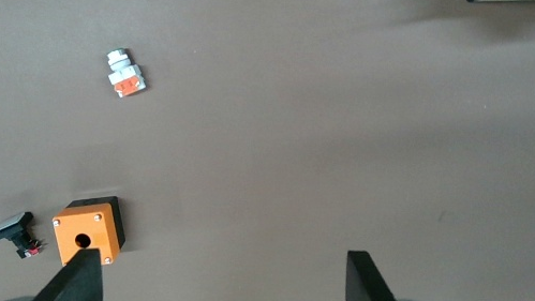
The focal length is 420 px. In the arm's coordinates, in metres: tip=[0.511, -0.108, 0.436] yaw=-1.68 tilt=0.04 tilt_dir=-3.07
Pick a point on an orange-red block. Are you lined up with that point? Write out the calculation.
Orange-red block: pixel (124, 72)
Going straight down, the gripper lands at: (240, 121)
Gap right in the image ≈ -0.155 m
Gap up in the image ≈ 0.075 m
Image right, in the arm's axes = (cos(yaw), sin(yaw)) = (cos(-1.68), sin(-1.68)) = (-0.109, -0.994)
Image up, in the arm's axes = (-sin(yaw), cos(yaw)) = (0.994, -0.109)
Move = gap right × image right + gap up × image up = -0.155 × (-0.109, -0.994) + 0.075 × (0.994, -0.109) = (0.091, 0.146) m
New position = tip + move = (0.511, -0.108) + (0.091, 0.146) = (0.602, 0.038) m
Distance to move = √(0.091² + 0.146²) = 0.172 m
Lined up (within 0.02 m)? 0.172 ≥ 0.02, so no
